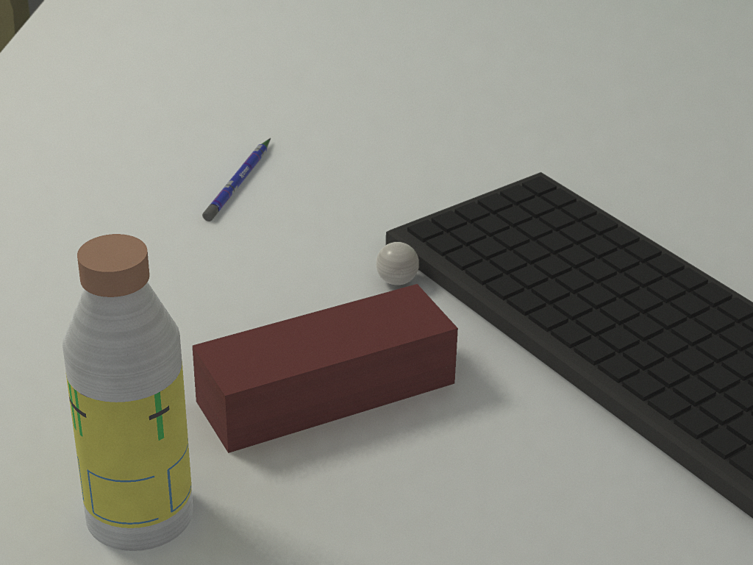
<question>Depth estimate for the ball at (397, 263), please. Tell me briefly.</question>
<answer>The estimated depth of the ball at (397, 263) from the camera is 85.7 centimetres.</answer>
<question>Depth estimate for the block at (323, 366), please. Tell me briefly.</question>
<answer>The estimated depth of the block at (323, 366) from the camera is 74.4 centimetres.</answer>
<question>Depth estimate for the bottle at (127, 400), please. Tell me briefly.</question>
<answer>The estimated depth of the bottle at (127, 400) from the camera is 63.4 centimetres.</answer>
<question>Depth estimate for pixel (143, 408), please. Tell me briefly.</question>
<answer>The estimated depth of pixel (143, 408) from the camera is 64.0 centimetres.</answer>
